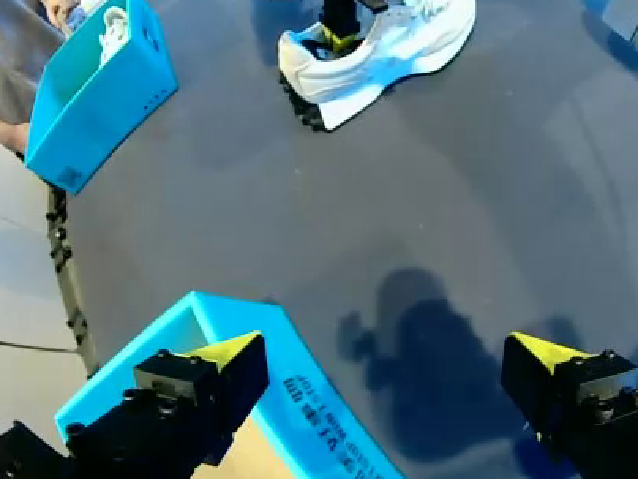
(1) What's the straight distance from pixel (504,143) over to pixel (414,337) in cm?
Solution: 23.3
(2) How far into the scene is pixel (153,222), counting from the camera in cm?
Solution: 44.1
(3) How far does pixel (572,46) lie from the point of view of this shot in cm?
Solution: 31.1
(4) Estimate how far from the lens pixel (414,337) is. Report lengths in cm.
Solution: 30.4
